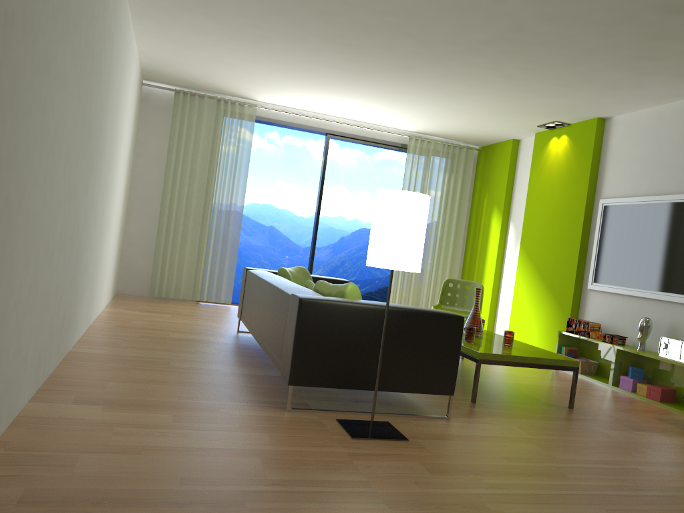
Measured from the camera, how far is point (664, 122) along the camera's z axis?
5.47 meters

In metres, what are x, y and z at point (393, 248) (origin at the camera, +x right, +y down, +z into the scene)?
(0.25, -0.04, 2.93)

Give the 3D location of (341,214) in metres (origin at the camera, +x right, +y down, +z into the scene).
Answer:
(-0.01, -1.01, 14.32)

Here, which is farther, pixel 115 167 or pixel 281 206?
pixel 281 206

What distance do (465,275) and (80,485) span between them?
277 inches

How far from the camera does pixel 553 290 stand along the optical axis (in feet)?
21.5

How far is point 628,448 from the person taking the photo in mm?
3390

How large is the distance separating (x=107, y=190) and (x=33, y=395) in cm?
246

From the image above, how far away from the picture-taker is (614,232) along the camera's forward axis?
19.2ft

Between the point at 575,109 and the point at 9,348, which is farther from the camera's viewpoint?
the point at 575,109

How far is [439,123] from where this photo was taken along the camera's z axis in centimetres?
741

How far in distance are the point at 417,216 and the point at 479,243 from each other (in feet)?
18.0

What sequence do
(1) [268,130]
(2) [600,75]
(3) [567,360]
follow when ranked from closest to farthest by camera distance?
(3) [567,360] → (2) [600,75] → (1) [268,130]

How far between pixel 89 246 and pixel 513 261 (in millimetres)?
5186

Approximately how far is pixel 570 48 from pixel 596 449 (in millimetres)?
2895

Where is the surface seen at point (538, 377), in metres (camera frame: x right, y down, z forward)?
(1.78, 1.09, 5.37)

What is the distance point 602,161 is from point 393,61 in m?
2.56

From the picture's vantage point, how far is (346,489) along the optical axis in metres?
2.28

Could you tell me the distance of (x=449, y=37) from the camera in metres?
4.55

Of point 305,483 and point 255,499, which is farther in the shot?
point 305,483

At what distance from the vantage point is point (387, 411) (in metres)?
3.51

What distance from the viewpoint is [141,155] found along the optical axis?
732 cm

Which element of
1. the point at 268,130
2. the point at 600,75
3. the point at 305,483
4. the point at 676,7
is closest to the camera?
the point at 305,483
